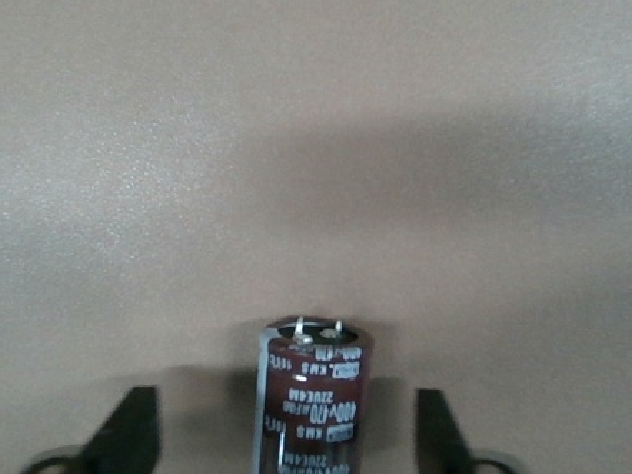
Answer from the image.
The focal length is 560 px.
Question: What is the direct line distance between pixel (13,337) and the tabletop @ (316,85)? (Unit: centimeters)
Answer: approximately 11.8 cm

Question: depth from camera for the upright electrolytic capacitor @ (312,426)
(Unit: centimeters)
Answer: approximately 13.7 cm

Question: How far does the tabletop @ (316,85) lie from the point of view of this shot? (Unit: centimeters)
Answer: approximately 15.7 cm

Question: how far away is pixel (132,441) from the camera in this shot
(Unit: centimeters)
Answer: approximately 13.8 cm

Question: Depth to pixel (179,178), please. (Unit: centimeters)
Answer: approximately 16.1 cm

